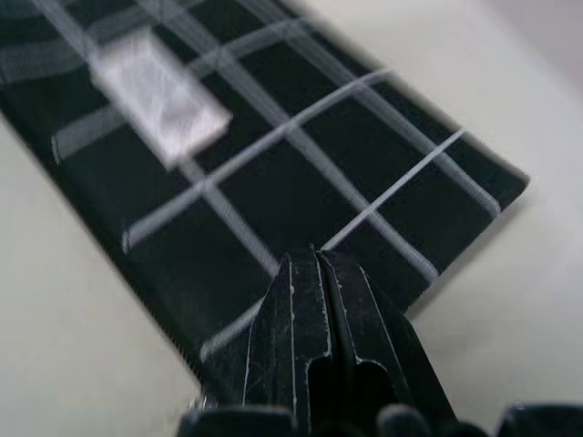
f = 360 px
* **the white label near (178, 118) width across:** 2.8 centimeters
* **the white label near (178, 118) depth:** 12.5 centimeters
